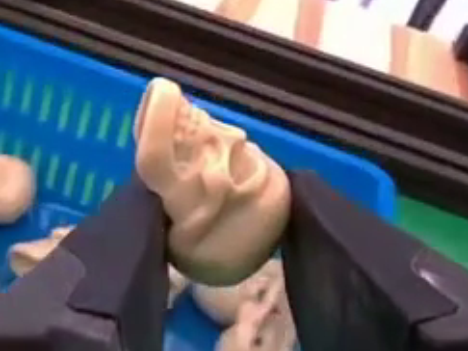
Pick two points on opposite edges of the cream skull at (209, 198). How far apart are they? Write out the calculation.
Actual size ~ 2.9 cm
Opposite edges: (135, 124), (266, 255)
Apparent size = sqrt((266 - 135)**2 + (255 - 124)**2) = 185 px
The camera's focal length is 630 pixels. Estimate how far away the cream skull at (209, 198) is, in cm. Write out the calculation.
Depth = focal length * actual size / apparent size = 630 * 2.9 / 185 = 9.9 cm
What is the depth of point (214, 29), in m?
0.31
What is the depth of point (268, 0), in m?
0.38
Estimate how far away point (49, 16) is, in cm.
29.3
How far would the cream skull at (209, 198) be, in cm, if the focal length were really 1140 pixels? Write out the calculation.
Depth = focal length * actual size / apparent size = 1140 * 2.9 / 185 = 17.9 cm
